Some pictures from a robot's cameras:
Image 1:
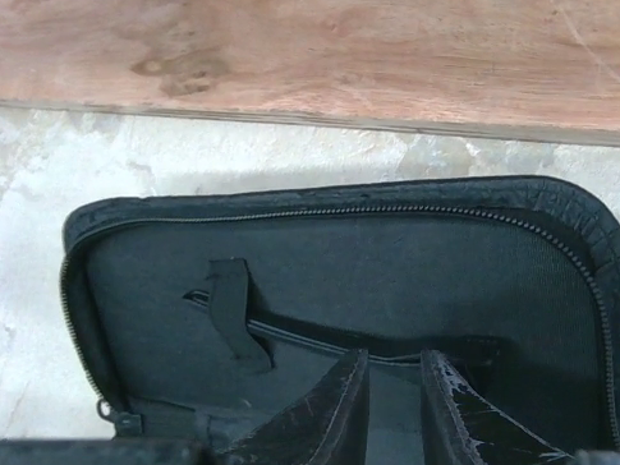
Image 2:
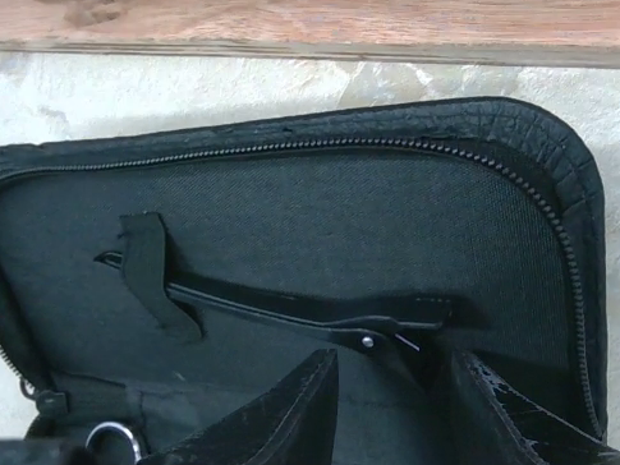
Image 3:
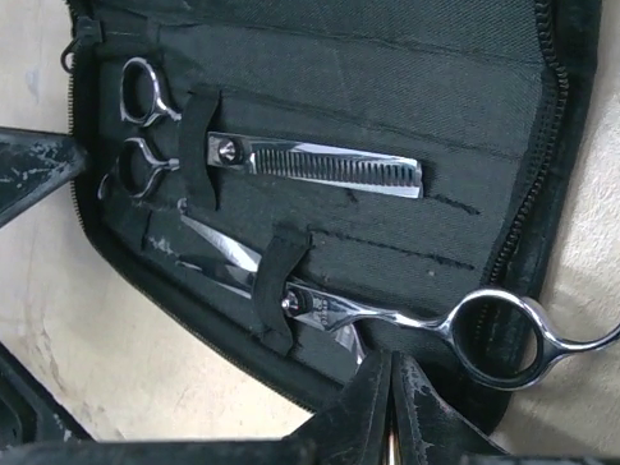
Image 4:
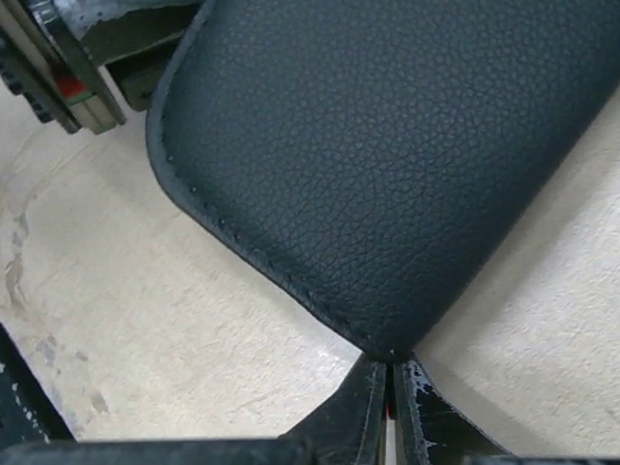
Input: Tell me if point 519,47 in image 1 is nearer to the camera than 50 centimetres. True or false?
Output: true
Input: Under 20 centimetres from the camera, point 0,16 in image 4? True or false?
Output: true
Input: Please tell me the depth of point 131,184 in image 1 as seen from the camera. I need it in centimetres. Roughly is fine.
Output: 29 centimetres
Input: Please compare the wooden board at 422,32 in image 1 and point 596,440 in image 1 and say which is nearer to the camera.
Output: point 596,440 in image 1
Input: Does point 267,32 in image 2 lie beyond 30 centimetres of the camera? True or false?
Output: false
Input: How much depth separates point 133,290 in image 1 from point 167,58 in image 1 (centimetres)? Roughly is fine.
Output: 5 centimetres
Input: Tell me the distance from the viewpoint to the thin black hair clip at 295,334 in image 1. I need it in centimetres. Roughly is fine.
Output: 19 centimetres
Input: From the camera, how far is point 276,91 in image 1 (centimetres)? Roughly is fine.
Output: 24 centimetres
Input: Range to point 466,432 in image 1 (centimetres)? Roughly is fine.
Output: 8 centimetres
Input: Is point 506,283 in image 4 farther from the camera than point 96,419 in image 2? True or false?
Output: false
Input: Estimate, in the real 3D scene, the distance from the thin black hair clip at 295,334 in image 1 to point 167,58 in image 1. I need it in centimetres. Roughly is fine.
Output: 16 centimetres
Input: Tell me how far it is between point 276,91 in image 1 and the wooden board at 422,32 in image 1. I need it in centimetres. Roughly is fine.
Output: 7 centimetres
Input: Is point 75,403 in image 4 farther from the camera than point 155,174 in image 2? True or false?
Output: true
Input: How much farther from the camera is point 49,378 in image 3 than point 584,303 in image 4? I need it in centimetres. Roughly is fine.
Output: 23 centimetres
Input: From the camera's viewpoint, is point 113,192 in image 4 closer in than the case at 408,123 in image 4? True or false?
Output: false
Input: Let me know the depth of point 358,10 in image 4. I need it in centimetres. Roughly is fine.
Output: 13 centimetres
